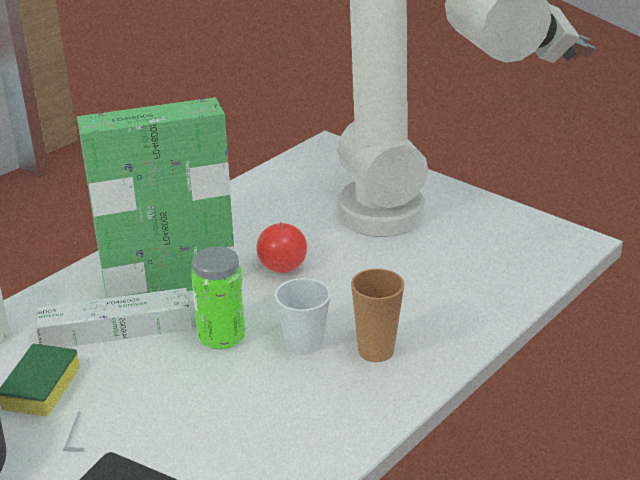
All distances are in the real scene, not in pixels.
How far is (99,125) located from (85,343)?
288 millimetres

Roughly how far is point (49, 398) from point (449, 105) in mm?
3130

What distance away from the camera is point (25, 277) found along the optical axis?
10.031 feet

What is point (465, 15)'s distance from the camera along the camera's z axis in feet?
4.39

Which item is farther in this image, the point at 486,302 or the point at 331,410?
the point at 486,302

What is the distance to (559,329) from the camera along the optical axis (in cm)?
280.3

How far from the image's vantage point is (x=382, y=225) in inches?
58.61

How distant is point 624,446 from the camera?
7.901 feet

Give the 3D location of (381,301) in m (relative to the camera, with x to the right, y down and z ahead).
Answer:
(0.075, 0.075, 1.189)

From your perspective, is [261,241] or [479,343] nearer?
[479,343]

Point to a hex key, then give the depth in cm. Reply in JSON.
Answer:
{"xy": [71, 435], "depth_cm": 114.2}

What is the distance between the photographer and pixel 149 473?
1.08 meters

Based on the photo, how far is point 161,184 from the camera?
1289mm

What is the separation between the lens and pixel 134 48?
15.310ft

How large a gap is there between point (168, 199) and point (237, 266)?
150 mm

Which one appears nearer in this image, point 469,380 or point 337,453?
point 337,453

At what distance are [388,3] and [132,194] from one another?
16.95 inches

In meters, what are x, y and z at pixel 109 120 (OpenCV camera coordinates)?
(-0.269, -0.152, 1.249)
